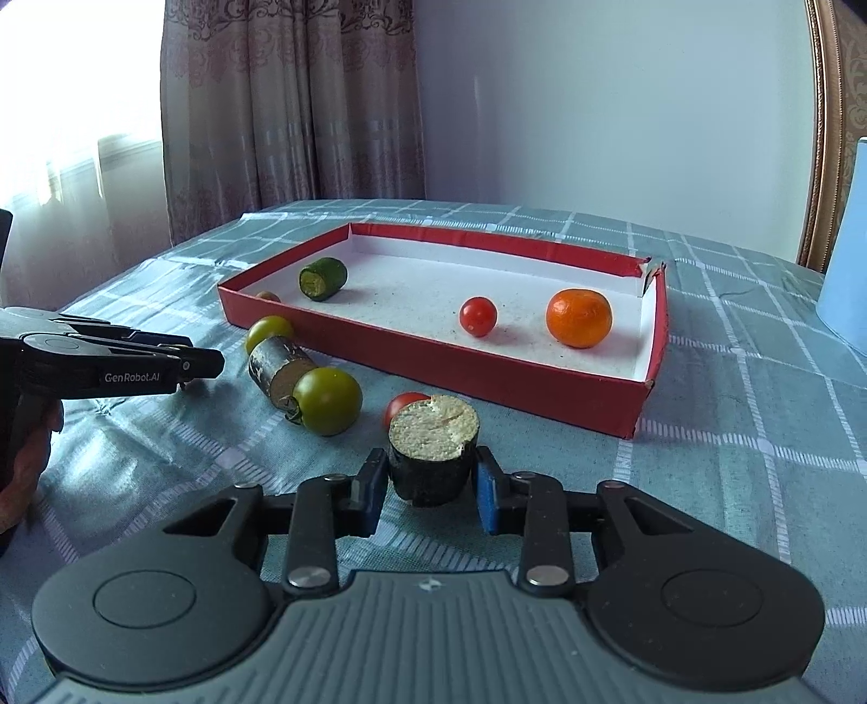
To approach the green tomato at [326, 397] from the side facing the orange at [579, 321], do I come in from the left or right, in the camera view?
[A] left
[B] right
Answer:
B
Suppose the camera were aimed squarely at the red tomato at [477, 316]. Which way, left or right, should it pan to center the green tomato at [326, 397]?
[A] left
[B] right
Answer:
A
